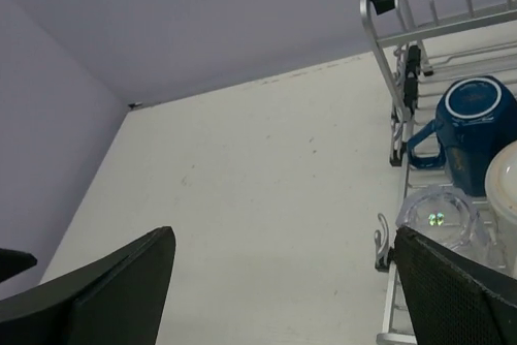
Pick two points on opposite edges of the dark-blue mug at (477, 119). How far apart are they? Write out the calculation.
Real size ≈ 9.7 cm
Edge pixels: (446, 167), (502, 84)
Size in pixels = sqrt((502 - 446)^2 + (167 - 84)^2) = 100 px
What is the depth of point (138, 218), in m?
0.76
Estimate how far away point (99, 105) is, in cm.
100.6
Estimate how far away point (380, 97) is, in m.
0.63
